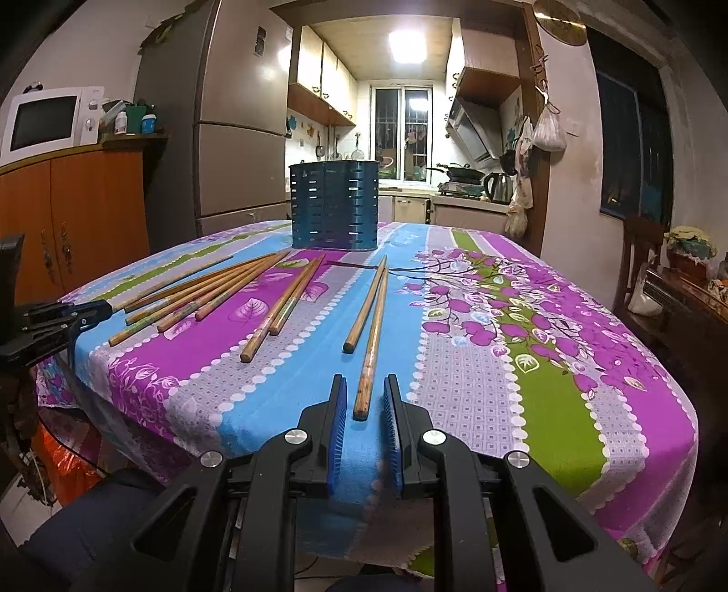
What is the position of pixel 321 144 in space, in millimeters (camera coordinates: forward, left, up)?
(2888, 496, 1972)

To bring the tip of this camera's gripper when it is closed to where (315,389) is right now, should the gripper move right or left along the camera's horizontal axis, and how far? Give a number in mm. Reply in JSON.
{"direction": "left", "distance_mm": 25}

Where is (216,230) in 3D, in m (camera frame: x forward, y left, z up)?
(0.888, 0.530, 0.288)

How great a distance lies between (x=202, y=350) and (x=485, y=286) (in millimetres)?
273

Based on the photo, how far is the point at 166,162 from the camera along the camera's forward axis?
0.771 m

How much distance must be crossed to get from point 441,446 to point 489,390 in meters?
0.077

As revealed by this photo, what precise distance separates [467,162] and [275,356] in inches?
134.94

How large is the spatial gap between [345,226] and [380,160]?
3336 mm

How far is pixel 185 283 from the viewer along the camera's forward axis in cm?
27.5

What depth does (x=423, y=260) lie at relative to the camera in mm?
368

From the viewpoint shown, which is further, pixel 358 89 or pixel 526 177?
pixel 358 89

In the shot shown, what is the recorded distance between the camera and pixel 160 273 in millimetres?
339

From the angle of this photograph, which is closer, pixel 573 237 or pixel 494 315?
pixel 494 315

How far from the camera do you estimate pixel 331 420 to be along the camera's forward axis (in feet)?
0.279

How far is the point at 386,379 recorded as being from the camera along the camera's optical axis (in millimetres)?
125

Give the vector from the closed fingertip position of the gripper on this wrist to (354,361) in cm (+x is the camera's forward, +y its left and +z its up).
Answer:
(3.1, 0.6, 0.7)

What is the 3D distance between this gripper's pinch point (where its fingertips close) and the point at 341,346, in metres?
0.050

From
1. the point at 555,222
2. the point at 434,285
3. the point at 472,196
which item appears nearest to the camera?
the point at 434,285

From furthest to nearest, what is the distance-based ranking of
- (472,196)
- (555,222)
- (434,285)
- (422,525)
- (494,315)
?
(472,196)
(555,222)
(434,285)
(494,315)
(422,525)

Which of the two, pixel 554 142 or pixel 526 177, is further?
pixel 526 177

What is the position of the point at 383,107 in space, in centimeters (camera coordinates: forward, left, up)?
(287.5, -26.1, 257.6)

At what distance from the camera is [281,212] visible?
1.278 m

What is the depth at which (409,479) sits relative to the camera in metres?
0.062

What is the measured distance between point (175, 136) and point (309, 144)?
2.285 metres

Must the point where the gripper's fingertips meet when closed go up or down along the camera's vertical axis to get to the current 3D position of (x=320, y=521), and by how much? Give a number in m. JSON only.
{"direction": "down", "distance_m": 0.053}

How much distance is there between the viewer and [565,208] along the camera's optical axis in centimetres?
107.5

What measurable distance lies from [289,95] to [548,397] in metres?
2.512
